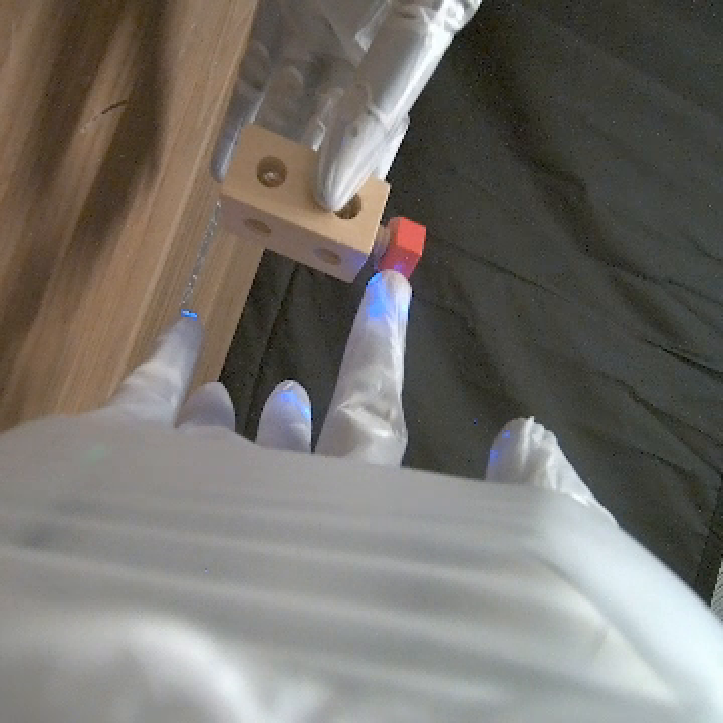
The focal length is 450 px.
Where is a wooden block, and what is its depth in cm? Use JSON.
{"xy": [254, 193], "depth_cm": 17.2}
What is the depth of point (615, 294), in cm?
70.6
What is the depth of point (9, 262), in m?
0.184
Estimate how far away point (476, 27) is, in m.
0.724
